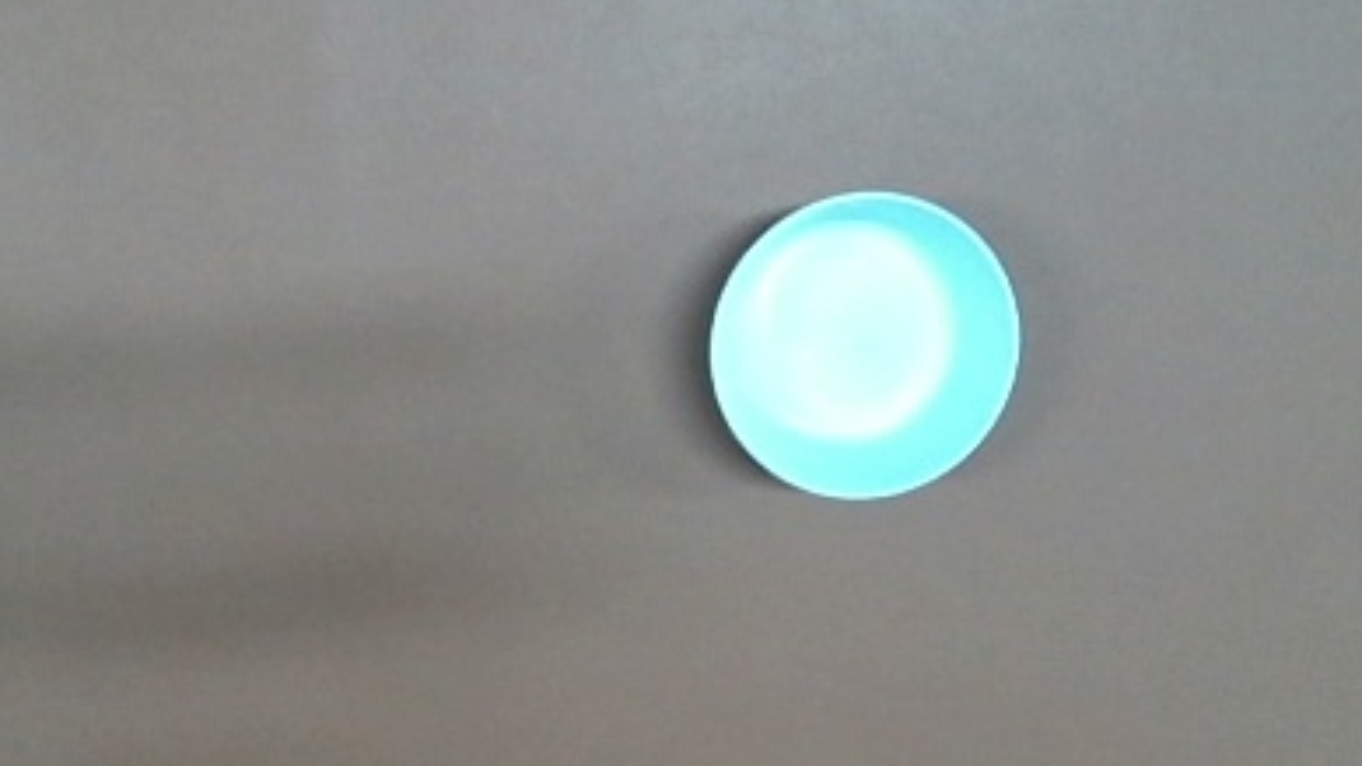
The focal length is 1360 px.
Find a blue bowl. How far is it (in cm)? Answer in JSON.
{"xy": [870, 341], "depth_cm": 56.8}
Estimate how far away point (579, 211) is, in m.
0.56
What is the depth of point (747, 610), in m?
0.60
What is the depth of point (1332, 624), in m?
0.59
